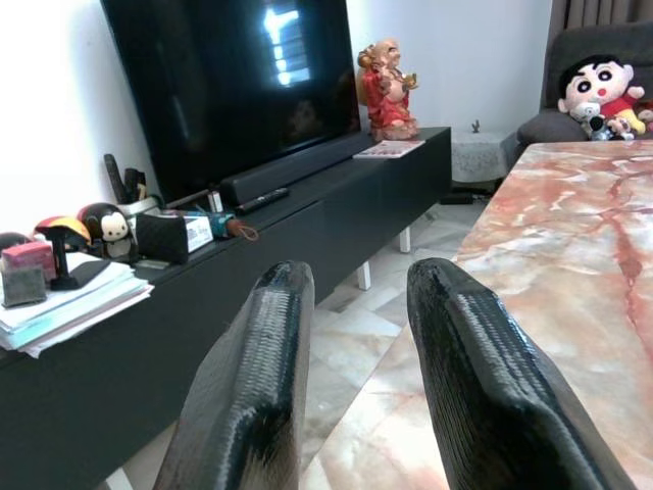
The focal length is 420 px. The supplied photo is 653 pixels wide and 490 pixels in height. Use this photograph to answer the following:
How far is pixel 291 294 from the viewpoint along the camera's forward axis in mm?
76

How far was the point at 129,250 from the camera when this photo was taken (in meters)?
1.072

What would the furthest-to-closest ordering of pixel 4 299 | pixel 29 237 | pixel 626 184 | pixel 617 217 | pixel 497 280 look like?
pixel 29 237
pixel 4 299
pixel 626 184
pixel 617 217
pixel 497 280

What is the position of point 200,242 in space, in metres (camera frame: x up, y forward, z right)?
(-0.001, 0.973, -0.307)

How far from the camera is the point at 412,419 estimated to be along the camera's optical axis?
0.243 meters

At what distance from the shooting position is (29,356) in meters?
0.687

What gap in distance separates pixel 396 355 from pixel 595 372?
0.406 ft

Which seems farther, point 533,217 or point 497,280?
point 533,217

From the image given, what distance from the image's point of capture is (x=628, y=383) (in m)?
0.244

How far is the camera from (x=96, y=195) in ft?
3.768

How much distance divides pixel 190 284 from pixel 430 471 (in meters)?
0.787

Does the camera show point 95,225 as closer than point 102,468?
No

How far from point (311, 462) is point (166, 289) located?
28.45 inches

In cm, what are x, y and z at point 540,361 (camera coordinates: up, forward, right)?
(-1.8, 6.2, 3.1)

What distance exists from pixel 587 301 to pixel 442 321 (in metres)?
0.309

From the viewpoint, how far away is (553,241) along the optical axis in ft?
1.388

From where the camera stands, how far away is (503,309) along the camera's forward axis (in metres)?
0.071

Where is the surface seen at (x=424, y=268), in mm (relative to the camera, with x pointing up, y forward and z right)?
(-6, 89, 20)

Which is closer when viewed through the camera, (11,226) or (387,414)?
(387,414)

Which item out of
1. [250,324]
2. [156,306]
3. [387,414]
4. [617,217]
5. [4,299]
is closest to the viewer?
[250,324]

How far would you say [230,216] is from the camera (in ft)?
3.315

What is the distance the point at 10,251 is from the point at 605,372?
92.6cm

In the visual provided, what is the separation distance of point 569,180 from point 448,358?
61.9cm
